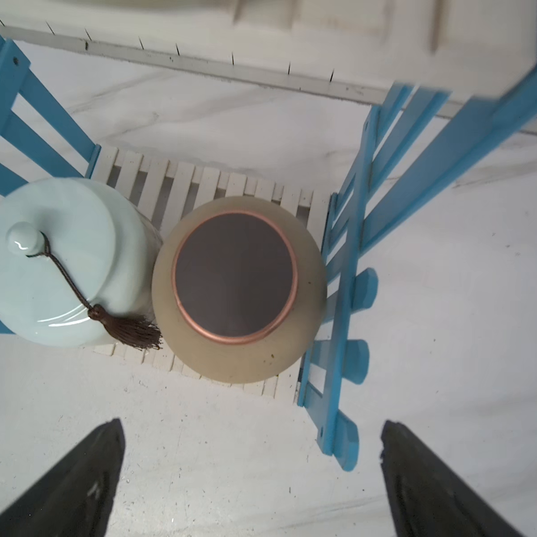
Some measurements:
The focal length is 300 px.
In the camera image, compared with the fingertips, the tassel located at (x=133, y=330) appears higher.
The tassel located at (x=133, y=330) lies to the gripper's left.
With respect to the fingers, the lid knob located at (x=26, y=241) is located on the left.
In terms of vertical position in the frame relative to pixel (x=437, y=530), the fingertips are further up.
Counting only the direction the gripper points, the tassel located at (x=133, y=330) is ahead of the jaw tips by 12.2 cm.
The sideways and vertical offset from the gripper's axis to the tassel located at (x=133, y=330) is 9.2 cm to the left and 5.4 cm down.
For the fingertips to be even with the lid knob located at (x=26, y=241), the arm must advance 11.1 cm.
